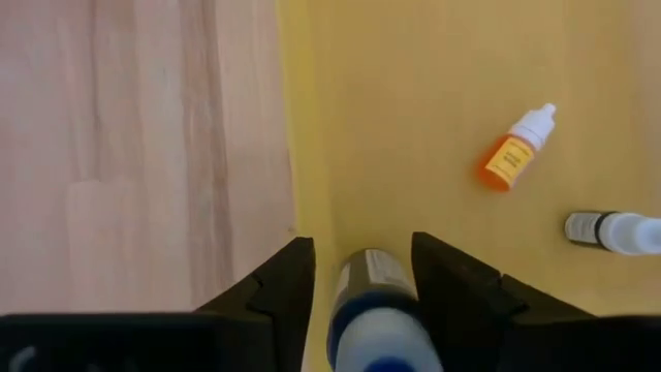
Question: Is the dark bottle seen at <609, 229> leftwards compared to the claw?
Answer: no

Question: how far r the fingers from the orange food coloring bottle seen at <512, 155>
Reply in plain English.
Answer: The Euclidean distance from the gripper fingertips to the orange food coloring bottle seen at <512, 155> is 9.9 centimeters.

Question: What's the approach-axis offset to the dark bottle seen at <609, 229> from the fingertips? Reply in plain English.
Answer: The gripper's remaining advance to be level with the dark bottle seen at <609, 229> is 3.2 centimeters.

